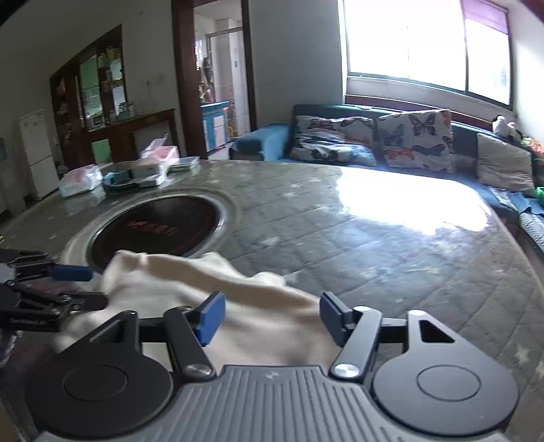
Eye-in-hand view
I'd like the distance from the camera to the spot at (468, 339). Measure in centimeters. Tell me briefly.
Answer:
The spot at (468, 339) lies at roughly 16.6 centimeters from the camera.
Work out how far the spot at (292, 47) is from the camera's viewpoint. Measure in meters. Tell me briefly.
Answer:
From where the picture was taken, the spot at (292, 47) is about 1.672 meters away.
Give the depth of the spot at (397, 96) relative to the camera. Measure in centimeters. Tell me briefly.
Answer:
Relative to the camera, the spot at (397, 96) sits at a depth of 206.1 centimeters.
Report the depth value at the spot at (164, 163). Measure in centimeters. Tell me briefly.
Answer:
The distance from the camera to the spot at (164, 163) is 57.0 centimeters.
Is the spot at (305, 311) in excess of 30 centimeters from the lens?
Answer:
No.
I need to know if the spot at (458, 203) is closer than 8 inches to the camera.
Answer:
No.
